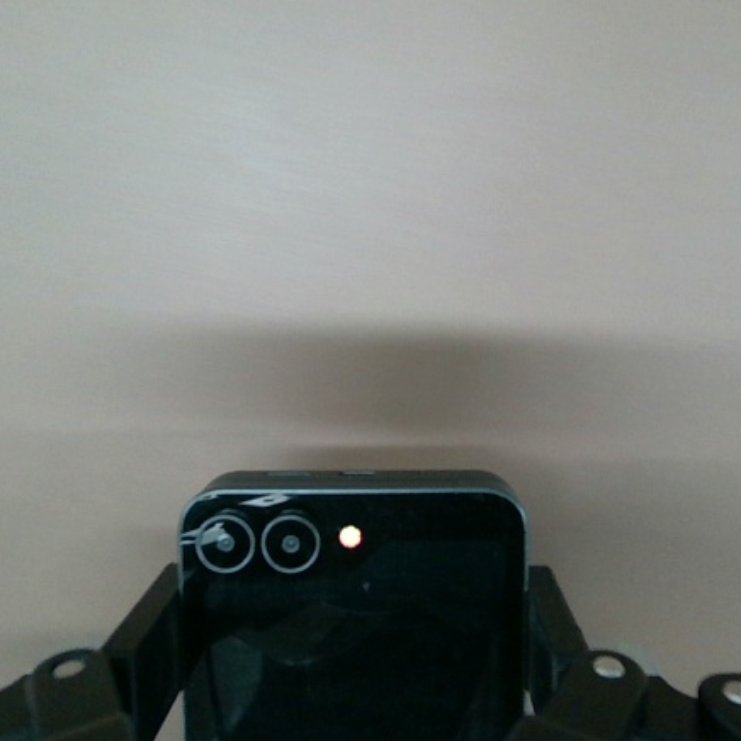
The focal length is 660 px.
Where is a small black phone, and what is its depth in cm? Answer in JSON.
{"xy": [354, 600], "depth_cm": 14.1}
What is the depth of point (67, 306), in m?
0.20
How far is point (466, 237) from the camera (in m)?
0.20
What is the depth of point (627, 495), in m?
0.22
